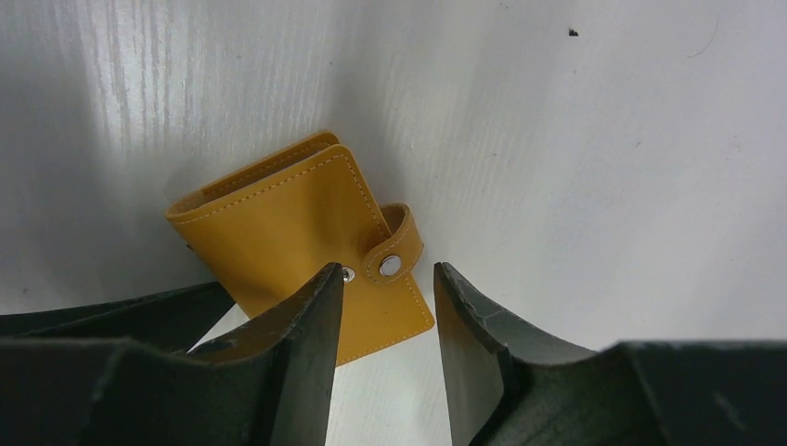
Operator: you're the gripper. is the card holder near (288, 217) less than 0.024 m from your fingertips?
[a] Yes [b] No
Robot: [b] No
